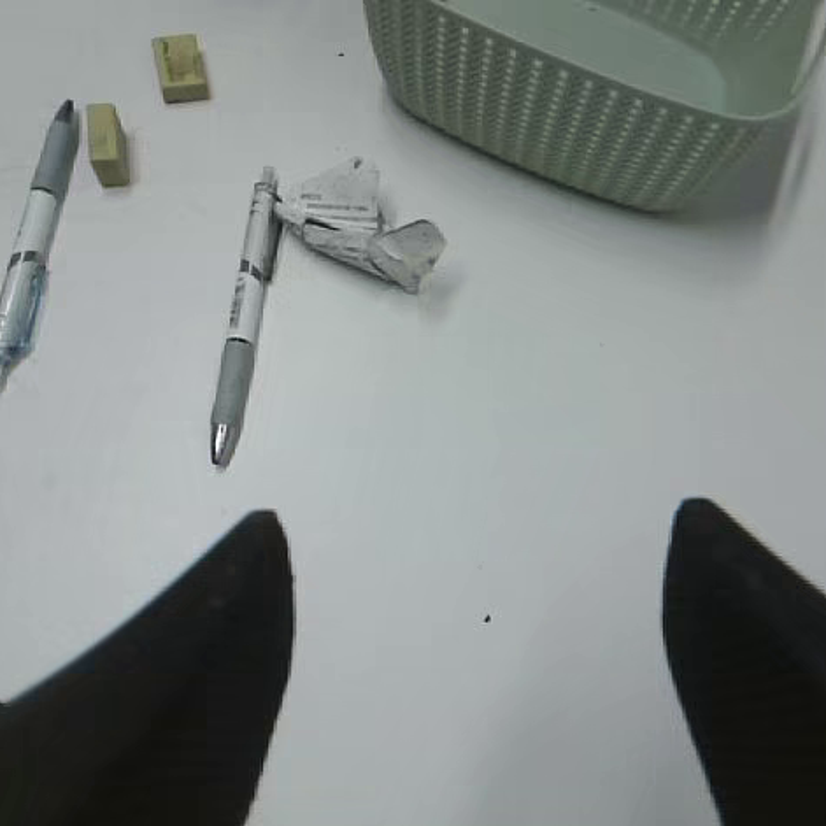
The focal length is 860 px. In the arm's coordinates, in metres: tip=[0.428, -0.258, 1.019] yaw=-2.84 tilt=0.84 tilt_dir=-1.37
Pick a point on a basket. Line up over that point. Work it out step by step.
Basket: at (630, 100)
Going straight down, the gripper lands at: (408, 690)
Offset right in the picture ≈ 0.083 m
Offset up in the picture ≈ 0.223 m
Picture right, in the arm's axes = (cos(yaw), sin(yaw)) = (cos(-2.84), sin(-2.84)) = (-0.955, -0.297)
Picture up, in the arm's axes = (-sin(yaw), cos(yaw)) = (0.297, -0.955)
Move = offset right × picture right + offset up × picture up = 0.083 × (-0.955, -0.297) + 0.223 × (0.297, -0.955) = (-0.013, -0.238) m
Goal = tip + move = (0.428, -0.258) + (-0.013, -0.238) = (0.415, -0.496) m
Distance to move = √((-0.013)² + (-0.238)²) = 0.238 m
Lined up before moving (within 0.02 m)? 0.238 ≥ 0.02, so no
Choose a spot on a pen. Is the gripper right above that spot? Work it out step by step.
Pen: at (25, 279)
Going straight down, the gripper lands at: (408, 690)
Offset right in the picture ≈ -0.164 m
Offset up in the picture ≈ 0.165 m
Picture right, in the arm's axes = (cos(yaw), sin(yaw)) = (cos(-2.84), sin(-2.84)) = (-0.955, -0.297)
Picture up, in the arm's axes = (-sin(yaw), cos(yaw)) = (0.297, -0.955)
Move = offset right × picture right + offset up × picture up = -0.164 × (-0.955, -0.297) + 0.165 × (0.297, -0.955) = (0.206, -0.109) m
Goal = tip + move = (0.428, -0.258) + (0.206, -0.109) = (0.634, -0.367) m
Distance to move = √(0.206² + (-0.109)²) = 0.233 m
Lined up (within 0.02 m)? 0.233 ≥ 0.02, so no
